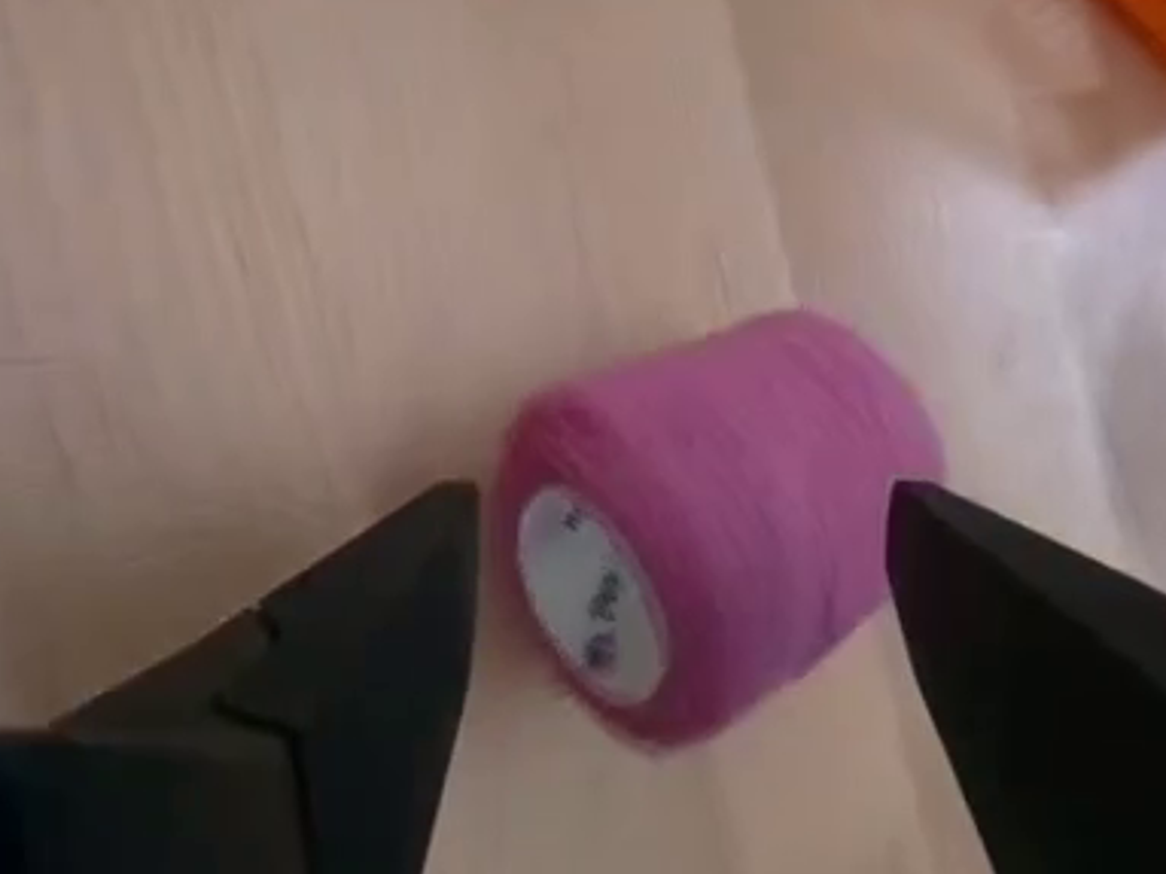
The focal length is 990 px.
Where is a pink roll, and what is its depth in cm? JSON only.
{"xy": [719, 522], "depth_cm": 11.6}
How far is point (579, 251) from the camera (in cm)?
16.2
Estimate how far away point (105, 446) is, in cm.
12.0
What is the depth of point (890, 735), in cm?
19.4
